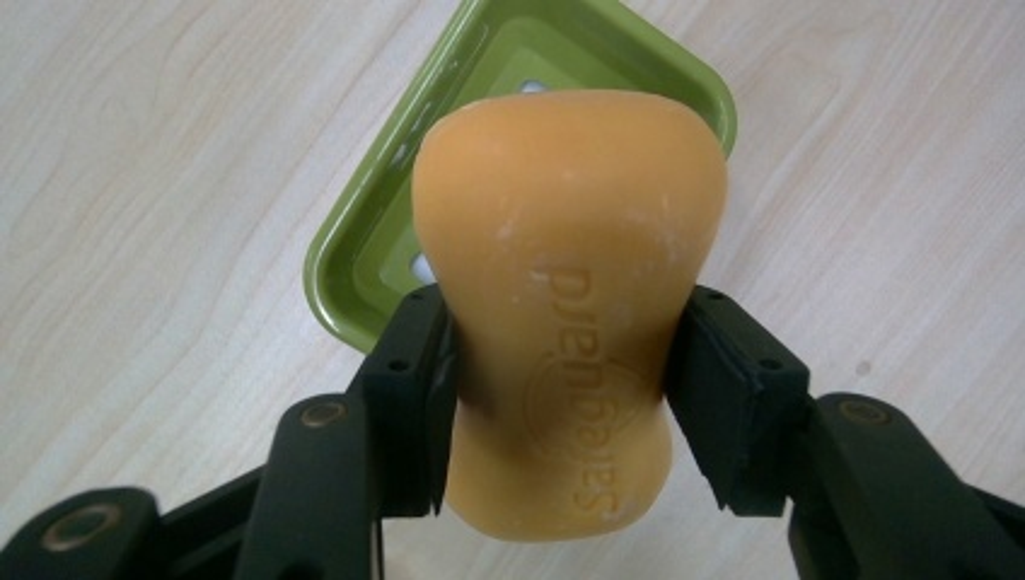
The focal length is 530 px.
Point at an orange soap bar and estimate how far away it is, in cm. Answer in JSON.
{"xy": [571, 177], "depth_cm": 7.2}
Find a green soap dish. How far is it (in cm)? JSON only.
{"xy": [518, 44], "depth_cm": 17.9}
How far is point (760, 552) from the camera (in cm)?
21.3
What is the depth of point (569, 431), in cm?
8.8
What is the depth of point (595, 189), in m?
0.072
